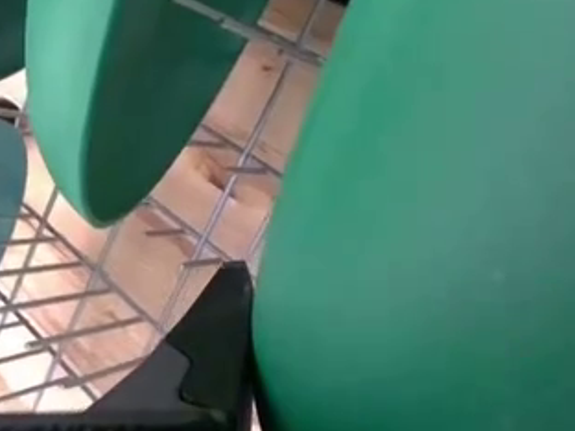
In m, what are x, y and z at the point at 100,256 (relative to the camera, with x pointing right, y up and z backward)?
(-0.146, -0.032, -0.450)

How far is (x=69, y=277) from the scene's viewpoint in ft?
1.56

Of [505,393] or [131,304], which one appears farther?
[131,304]

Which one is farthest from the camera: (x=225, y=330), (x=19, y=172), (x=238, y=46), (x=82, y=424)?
(x=19, y=172)

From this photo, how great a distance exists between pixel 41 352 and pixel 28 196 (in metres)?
0.14

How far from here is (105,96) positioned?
14.1cm

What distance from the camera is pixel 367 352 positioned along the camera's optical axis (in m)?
0.07

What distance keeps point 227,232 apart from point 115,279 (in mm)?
111

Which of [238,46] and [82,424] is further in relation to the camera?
[238,46]

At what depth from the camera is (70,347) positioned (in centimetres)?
47.7

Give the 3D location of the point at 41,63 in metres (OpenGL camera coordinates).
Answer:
(-0.064, 0.039, -0.147)

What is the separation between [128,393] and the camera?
0.06 m

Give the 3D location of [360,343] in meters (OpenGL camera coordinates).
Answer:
(0.007, -0.014, -0.066)

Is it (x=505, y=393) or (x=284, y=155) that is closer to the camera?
(x=505, y=393)

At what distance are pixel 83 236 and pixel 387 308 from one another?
1.433 feet

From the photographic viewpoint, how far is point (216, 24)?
29.4 cm

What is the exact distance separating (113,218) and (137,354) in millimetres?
255

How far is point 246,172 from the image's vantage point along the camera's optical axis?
38.0 cm

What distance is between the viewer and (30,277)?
49.4cm

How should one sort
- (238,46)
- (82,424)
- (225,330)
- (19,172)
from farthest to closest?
1. (19,172)
2. (238,46)
3. (225,330)
4. (82,424)

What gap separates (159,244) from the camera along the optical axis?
43.0cm

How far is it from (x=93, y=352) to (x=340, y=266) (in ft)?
1.44

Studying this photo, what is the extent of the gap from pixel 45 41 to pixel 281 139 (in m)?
0.24
